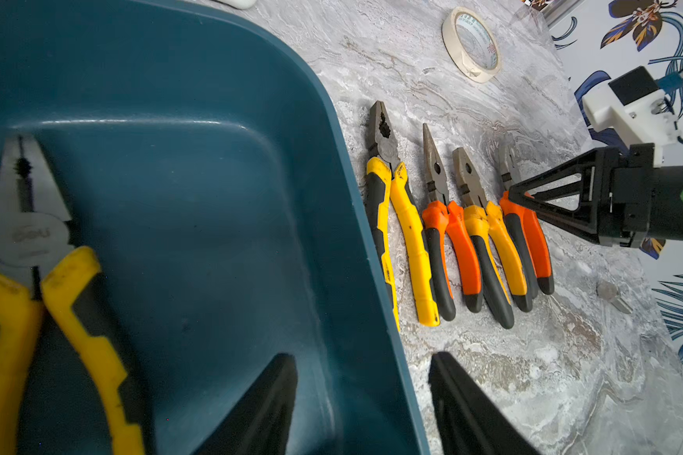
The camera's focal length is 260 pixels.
The forward offset of the tape roll from the gripper's fingertips along the gripper's axis is 37.1 cm.
The end effector points straight at the dark teal plastic tray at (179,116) after shifting 10.6 cm to the left and 7.1 cm up.
The left/right displacement of the orange pliers at (443,212) relative to the tool tip is 6.6 cm to the right.
The left/right gap between the gripper fingers and the tape roll measures 13.7 cm to the right.
To bring the jaws onto the tape roll vertically in the wrist view, the gripper should travel 15.3 cm up.
The gripper's remaining advance to be level with the orange pliers at (443,212) is 13.6 cm.
